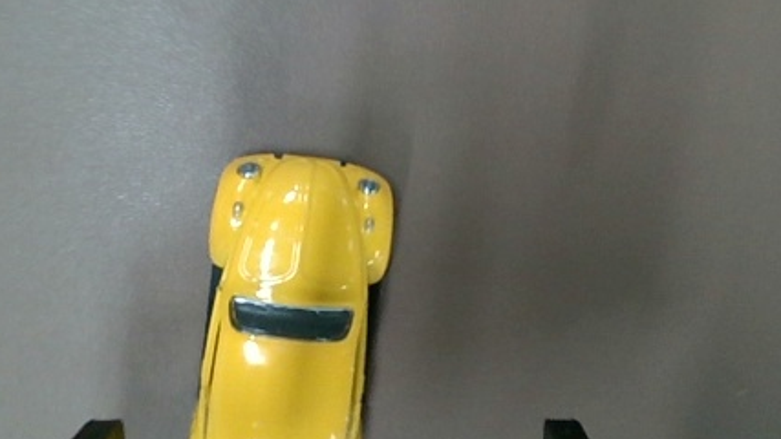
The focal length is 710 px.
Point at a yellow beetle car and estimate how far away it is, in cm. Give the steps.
Pixel: (299, 235)
Opposite edges: (205, 346), (364, 362)
Size in the image = √((364 - 205)² + (362 - 346)²) = 160 px
True size ≈ 3.9 cm
Distance = focal length × true size / size in the image = 710 × 3.9 / 160 = 17.3 cm
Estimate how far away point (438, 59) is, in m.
0.201
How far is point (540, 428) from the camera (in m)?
0.214
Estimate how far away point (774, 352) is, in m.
0.219
